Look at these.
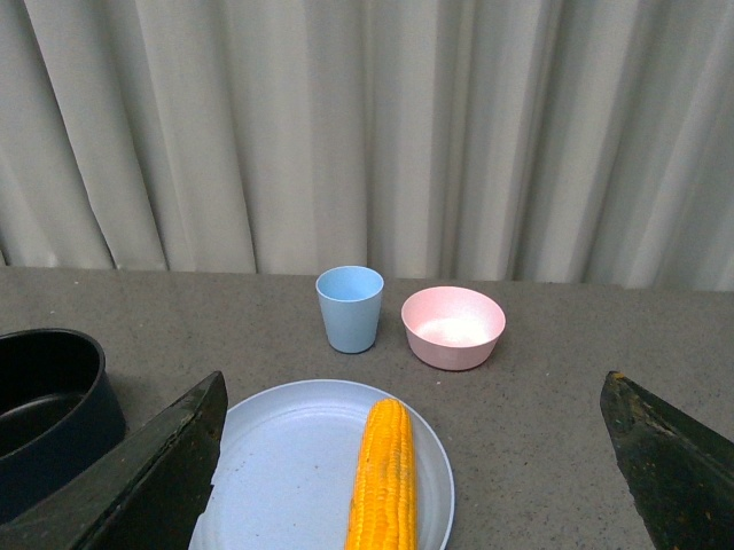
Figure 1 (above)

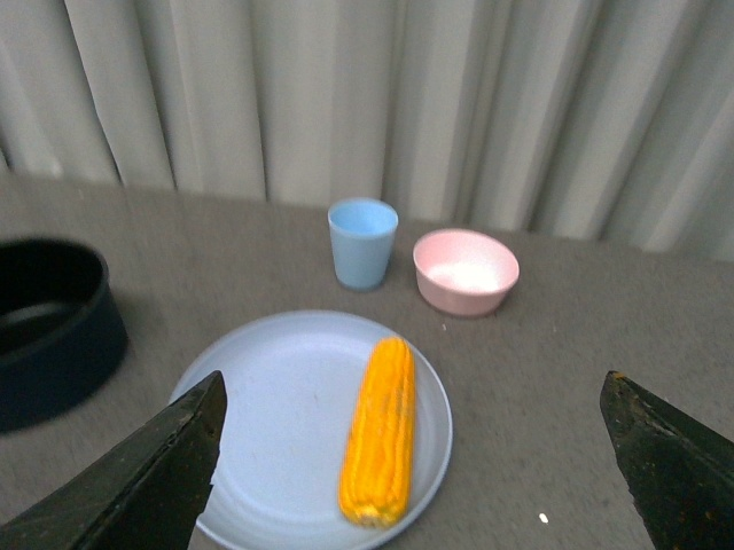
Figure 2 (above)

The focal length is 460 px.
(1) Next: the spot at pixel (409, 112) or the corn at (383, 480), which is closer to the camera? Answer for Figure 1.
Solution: the corn at (383, 480)
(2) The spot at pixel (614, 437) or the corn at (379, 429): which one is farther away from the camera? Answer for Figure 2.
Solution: the corn at (379, 429)
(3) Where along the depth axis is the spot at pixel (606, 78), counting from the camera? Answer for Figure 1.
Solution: 21.6 in
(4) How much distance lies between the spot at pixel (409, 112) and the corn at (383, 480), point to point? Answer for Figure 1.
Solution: 17.5 in
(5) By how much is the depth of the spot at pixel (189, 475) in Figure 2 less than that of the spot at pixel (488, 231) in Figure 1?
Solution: 23.5 in
